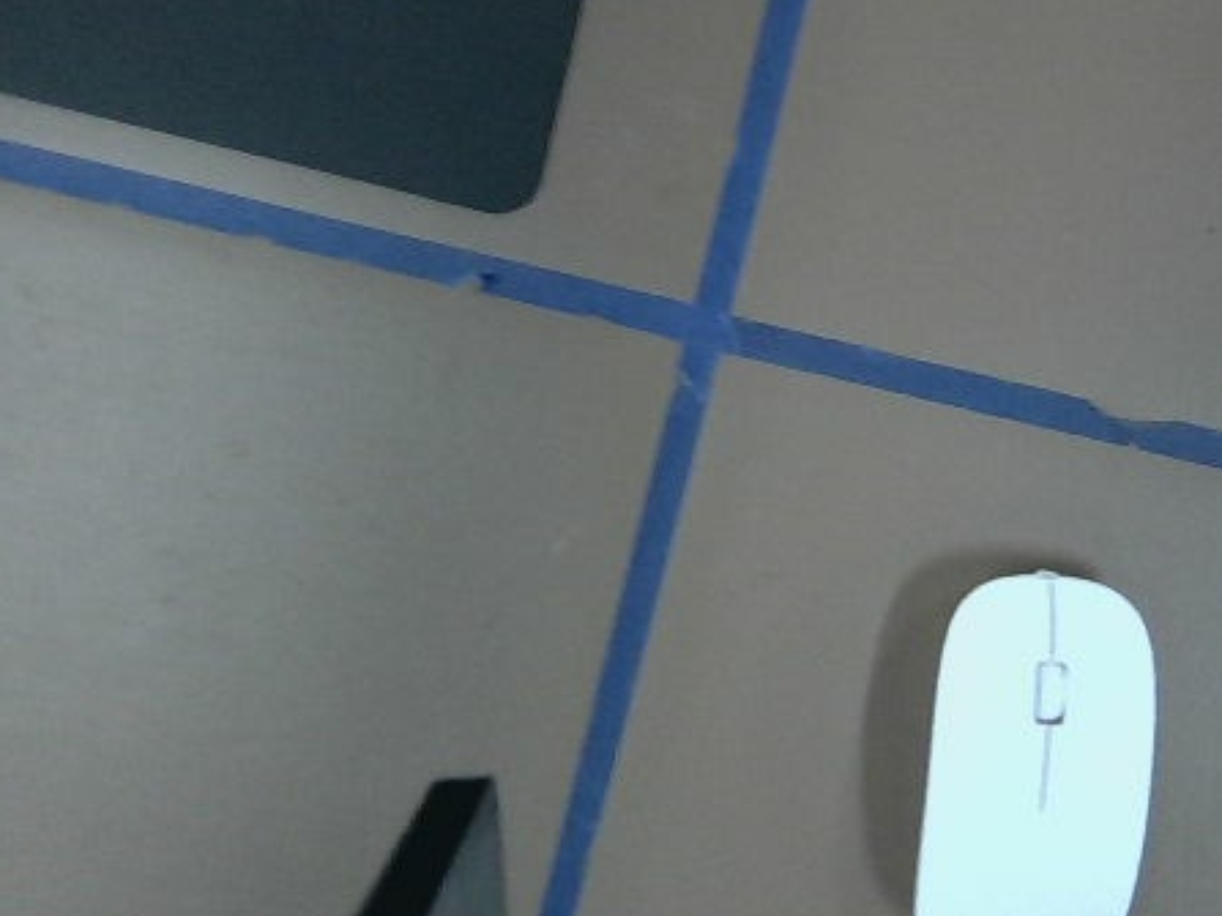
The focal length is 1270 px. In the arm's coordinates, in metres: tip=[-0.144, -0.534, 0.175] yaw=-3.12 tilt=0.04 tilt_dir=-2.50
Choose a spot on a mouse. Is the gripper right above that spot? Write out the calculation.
Mouse: at (1040, 766)
Spot straight below the gripper: (812, 502)
Gap right in the image ≈ 0.056 m
Gap up in the image ≈ -0.065 m
Image right, in the arm's axes = (cos(yaw), sin(yaw)) = (cos(-3.12), sin(-3.12)) = (-1.000, -0.022)
Image up, in the arm's axes = (-sin(yaw), cos(yaw)) = (0.022, -1.000)
Move = gap right × image right + gap up × image up = 0.056 × (-1.000, -0.022) + (-0.065) × (0.022, -1.000) = (-0.057, 0.064) m
Goal = tip + move = (-0.144, -0.534) + (-0.057, 0.064) = (-0.201, -0.470) m
Distance to move = √((-0.057)² + 0.064²) = 0.086 m
Lined up (within 0.02 m)? 0.086 ≥ 0.02, so no
